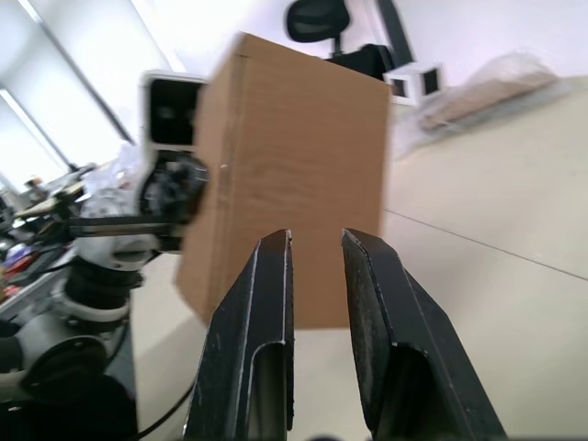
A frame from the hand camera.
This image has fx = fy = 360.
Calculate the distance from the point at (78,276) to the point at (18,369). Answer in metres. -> approximately 0.089 metres
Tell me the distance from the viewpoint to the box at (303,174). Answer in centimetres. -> approximately 14.0 centimetres
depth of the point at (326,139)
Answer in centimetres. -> approximately 14.3 centimetres
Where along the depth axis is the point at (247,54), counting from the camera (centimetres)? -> approximately 12.8 centimetres
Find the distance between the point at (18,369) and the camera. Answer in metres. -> approximately 0.296 metres
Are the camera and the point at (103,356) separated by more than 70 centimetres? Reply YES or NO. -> NO
